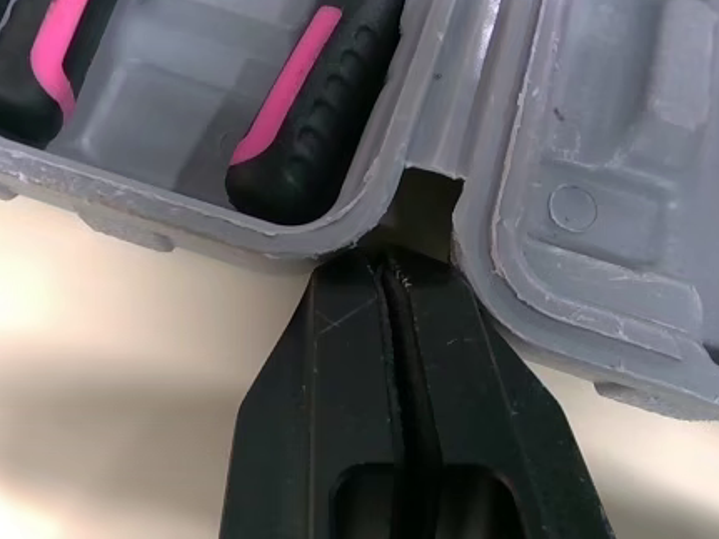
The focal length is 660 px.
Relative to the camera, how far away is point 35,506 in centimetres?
9.0

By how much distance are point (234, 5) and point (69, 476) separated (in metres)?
0.08

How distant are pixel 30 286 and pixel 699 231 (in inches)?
4.01

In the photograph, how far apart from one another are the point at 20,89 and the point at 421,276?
0.06m

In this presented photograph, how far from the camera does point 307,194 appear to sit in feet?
0.28

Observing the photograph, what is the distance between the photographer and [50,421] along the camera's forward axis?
0.300 ft

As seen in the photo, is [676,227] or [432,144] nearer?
[432,144]

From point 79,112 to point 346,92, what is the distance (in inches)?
1.67

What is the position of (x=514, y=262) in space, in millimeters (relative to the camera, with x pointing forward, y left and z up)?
(82, -19, 1)

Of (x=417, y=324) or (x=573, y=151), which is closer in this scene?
(x=417, y=324)

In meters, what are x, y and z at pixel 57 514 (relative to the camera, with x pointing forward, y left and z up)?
(0.090, 0.042, -0.034)

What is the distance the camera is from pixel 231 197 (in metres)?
0.09

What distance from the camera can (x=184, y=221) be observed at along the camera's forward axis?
8.1cm

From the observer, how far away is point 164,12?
10.3 centimetres

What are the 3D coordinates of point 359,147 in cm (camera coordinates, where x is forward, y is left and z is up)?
(8.9, 0.0, 1.7)

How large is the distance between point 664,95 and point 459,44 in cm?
3.6

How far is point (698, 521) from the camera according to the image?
9.2cm

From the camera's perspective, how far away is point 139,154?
9.9 centimetres

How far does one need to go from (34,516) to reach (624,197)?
0.10 m

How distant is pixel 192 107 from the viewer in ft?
0.33
